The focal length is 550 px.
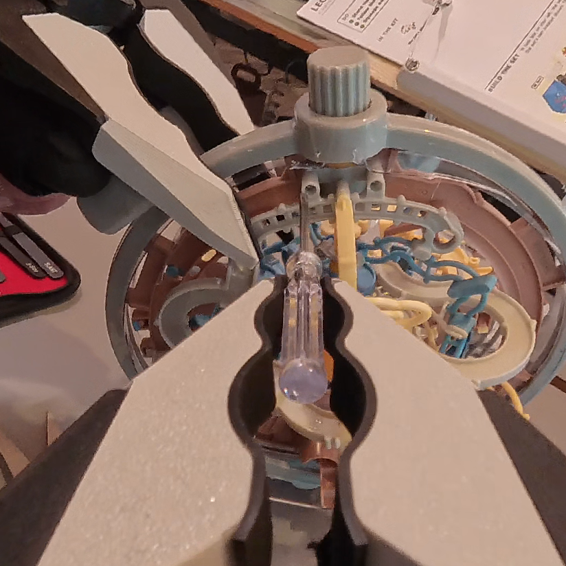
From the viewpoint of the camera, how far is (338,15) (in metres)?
0.556

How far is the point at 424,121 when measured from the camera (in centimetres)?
19.6

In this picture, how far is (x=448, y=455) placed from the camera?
0.258 ft

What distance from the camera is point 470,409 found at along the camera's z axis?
0.286ft

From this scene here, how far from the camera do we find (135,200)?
0.205m

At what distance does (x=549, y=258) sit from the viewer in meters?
0.216

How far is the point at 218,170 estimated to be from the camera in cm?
20.1

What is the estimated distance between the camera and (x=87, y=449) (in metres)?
0.081
